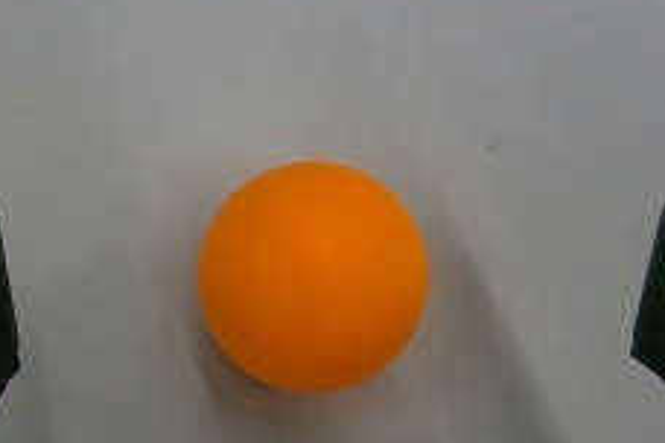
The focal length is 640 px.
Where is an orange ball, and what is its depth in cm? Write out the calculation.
Pixel: (316, 275)
Edges: (196, 276), (427, 276)
Apparent size = 427 - 196 = 231 px
Actual size: about 3.9 cm
Depth = focal length * actual size / apparent size = 640 * 3.9 / 231 = 10.8 cm
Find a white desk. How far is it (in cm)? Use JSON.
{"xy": [275, 21], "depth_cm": 15.2}
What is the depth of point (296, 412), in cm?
12.6
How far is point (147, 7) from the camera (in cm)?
15.3
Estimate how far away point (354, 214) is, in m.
0.102
